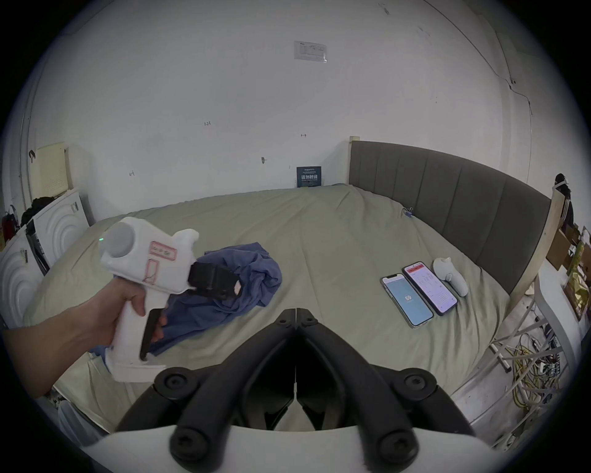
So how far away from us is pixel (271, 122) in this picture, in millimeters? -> Approximately 942 millimeters.
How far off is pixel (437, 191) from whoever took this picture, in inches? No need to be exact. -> It's about 19 inches away.
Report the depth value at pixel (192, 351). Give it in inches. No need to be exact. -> I'd estimate 9 inches.
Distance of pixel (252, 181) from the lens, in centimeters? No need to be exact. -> 110 centimeters, roughly.
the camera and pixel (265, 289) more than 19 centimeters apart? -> Yes.
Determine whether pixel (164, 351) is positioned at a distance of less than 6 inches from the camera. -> No.
